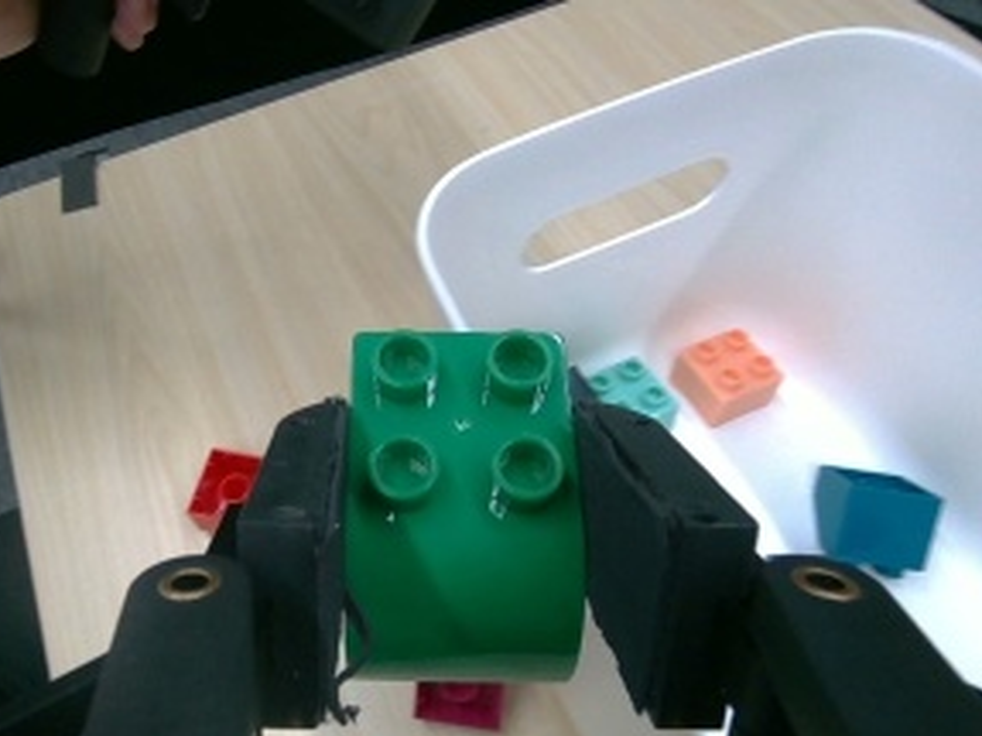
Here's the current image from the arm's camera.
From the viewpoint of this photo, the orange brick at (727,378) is 31 centimeters away.
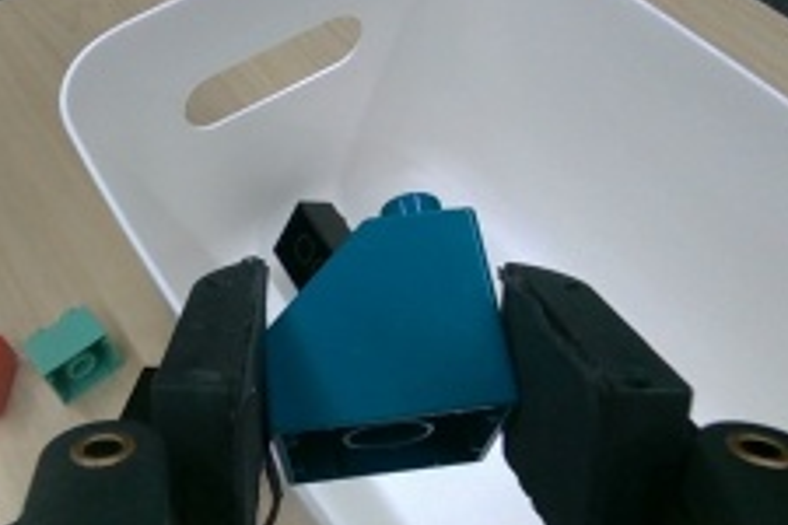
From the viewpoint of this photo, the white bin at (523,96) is 32 centimeters away.
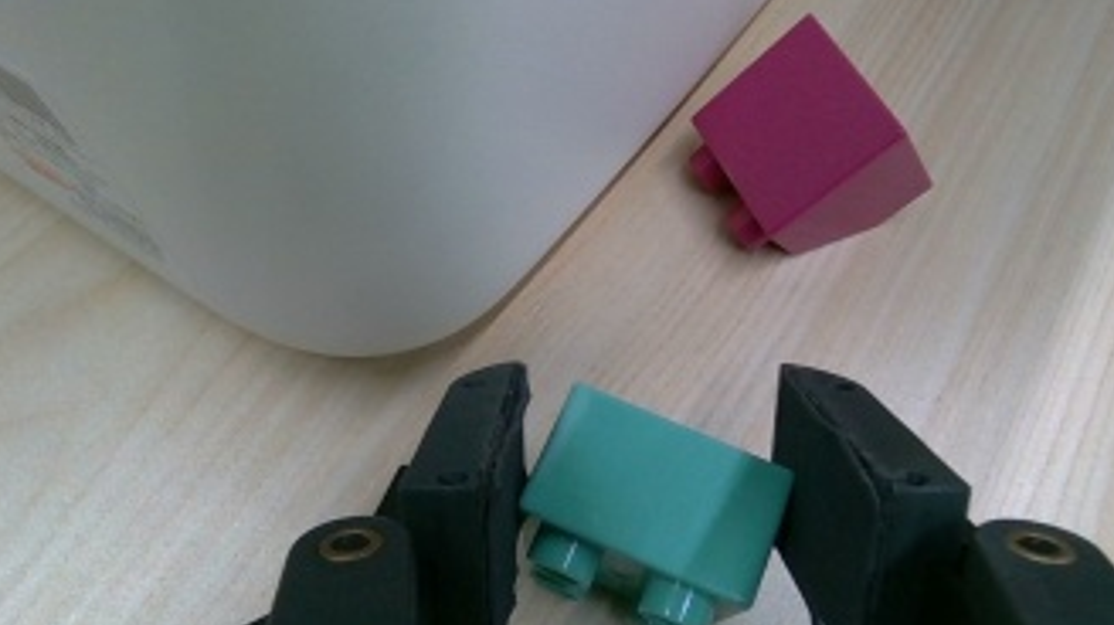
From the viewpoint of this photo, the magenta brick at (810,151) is 13 centimeters away.
